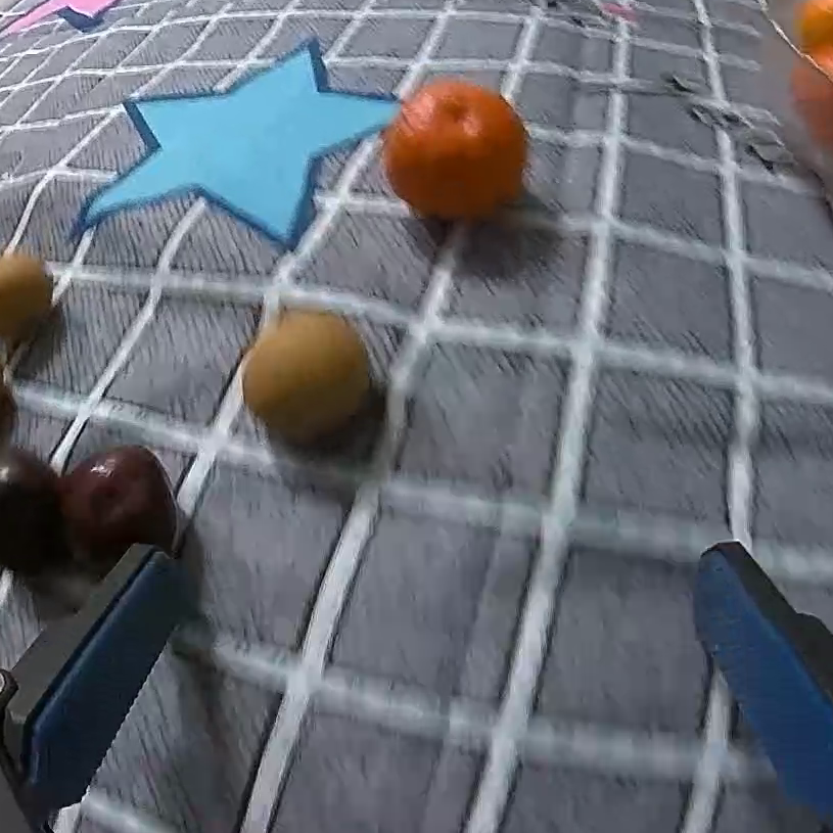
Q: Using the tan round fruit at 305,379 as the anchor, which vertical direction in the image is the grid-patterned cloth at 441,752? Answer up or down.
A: down
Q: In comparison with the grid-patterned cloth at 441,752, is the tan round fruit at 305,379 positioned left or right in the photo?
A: left
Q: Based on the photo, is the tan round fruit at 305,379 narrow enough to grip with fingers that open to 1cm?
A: no
